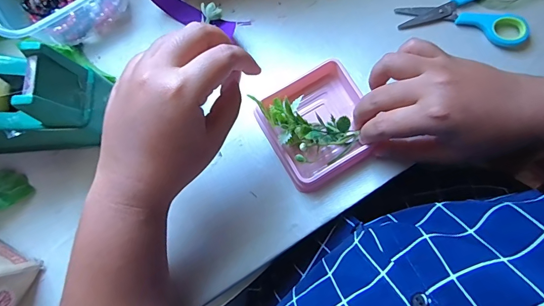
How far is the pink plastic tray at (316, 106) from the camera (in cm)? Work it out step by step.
Edge pixels: (292, 81), (345, 171)
Physical size ≈ 9.1 cm
Apparent size = √((345 - 292)² + (171 - 81)²) = 104 px
Focal length ≈ 370 px
Depth = focal length · physical size / apparent size = 370 · 9.1 / 104 = 32.4 cm
